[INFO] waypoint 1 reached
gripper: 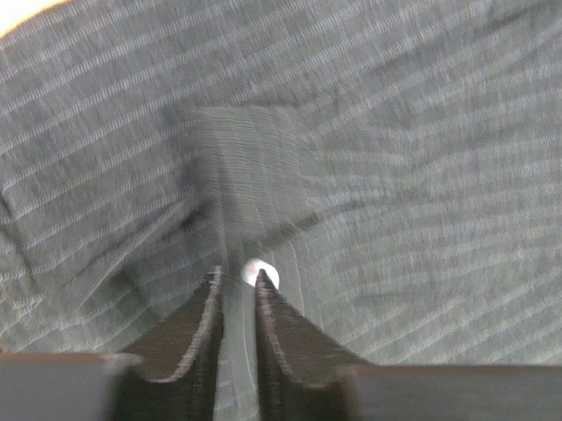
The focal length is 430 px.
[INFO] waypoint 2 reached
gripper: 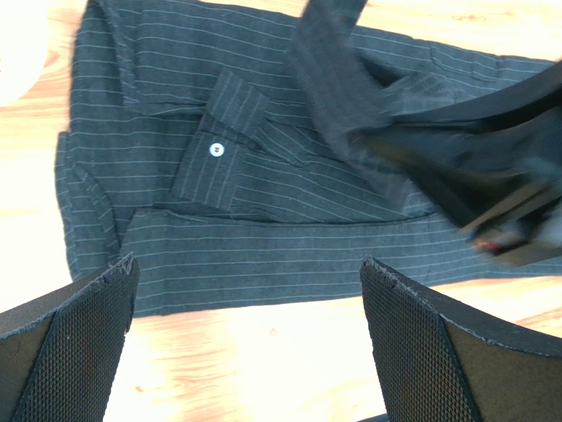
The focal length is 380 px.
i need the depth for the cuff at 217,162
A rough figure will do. Roughly 334mm
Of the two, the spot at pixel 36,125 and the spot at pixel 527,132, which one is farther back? The spot at pixel 36,125
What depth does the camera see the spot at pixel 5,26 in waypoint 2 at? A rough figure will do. Roughly 274mm
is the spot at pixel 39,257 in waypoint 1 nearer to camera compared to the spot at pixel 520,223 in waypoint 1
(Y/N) Y
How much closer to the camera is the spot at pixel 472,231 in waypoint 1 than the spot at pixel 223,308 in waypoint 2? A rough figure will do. 124mm
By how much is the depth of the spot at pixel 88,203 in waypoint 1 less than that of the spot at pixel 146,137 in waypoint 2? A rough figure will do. 118mm
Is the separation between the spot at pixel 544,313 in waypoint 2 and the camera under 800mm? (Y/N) Y
